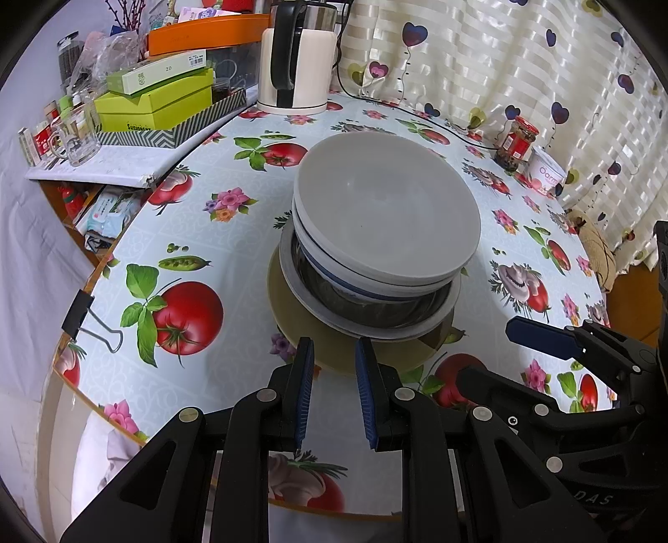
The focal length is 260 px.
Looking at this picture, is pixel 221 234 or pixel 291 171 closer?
pixel 221 234

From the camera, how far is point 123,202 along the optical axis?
1.640ft

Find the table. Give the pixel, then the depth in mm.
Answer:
(201, 234), 231 mm

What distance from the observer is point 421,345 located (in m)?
0.169

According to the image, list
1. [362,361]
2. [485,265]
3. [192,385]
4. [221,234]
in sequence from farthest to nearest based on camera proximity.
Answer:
[485,265] → [221,234] → [192,385] → [362,361]

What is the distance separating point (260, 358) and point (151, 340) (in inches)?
3.78

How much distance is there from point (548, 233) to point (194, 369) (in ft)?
1.855

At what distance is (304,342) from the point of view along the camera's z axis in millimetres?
112

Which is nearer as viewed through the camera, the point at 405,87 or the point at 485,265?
the point at 485,265

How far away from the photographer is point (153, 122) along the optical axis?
0.912ft

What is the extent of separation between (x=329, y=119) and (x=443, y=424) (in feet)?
1.610

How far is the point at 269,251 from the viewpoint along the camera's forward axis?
232 mm

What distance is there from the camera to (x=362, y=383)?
0.302 feet

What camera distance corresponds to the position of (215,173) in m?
0.282

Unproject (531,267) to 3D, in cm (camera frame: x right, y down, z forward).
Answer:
(28.4, -1.9, 28.5)

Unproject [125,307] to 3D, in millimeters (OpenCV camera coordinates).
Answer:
(-189, 25, 178)

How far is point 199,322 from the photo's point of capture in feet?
0.610

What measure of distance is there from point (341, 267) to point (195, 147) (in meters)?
0.397
